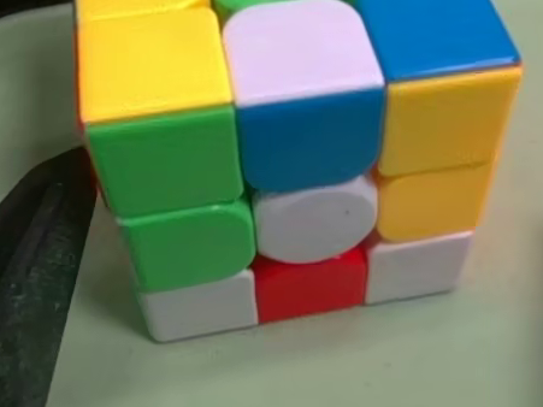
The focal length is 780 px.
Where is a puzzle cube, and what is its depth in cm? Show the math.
Position in the image: (297, 57)
Endpoints: (80, 114), (511, 42)
Apparent span = sqrt((511 - 80)**2 + (114 - 42)**2) = 437 px
Physical span ~ 5.6 cm
Depth = focal length * physical span / apparent span = 780 * 5.6 / 437 = 10.0 cm
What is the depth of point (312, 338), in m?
0.14
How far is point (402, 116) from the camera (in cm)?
10.3
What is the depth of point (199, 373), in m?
0.14
